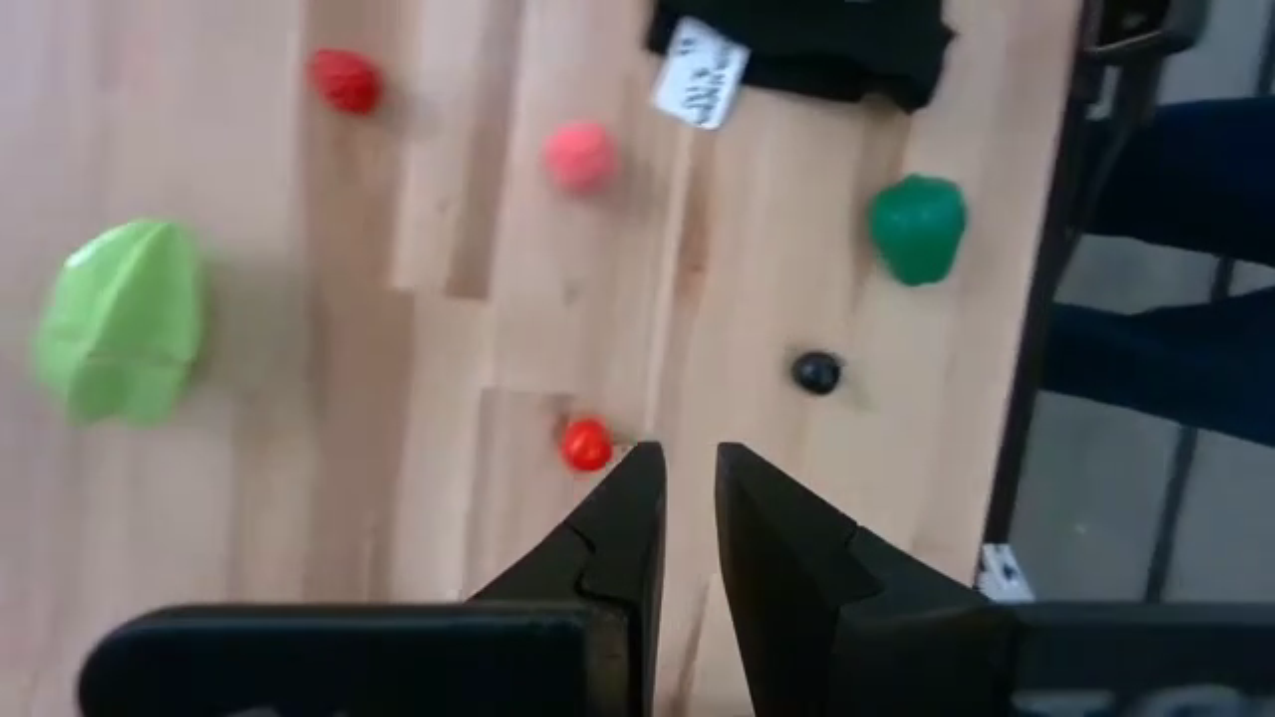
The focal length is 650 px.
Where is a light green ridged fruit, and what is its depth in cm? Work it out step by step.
Position in the image: (122, 321)
Opposite edges: (116, 414), (123, 225)
Apparent size = sqrt((123 - 116)**2 + (414 - 225)**2) = 189 px
True size ~ 6.8 cm
Depth = focal length * true size / apparent size = 650 * 6.8 / 189 = 23.4 cm
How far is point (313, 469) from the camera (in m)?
0.287
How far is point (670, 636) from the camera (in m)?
0.354
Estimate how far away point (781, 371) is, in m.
0.353
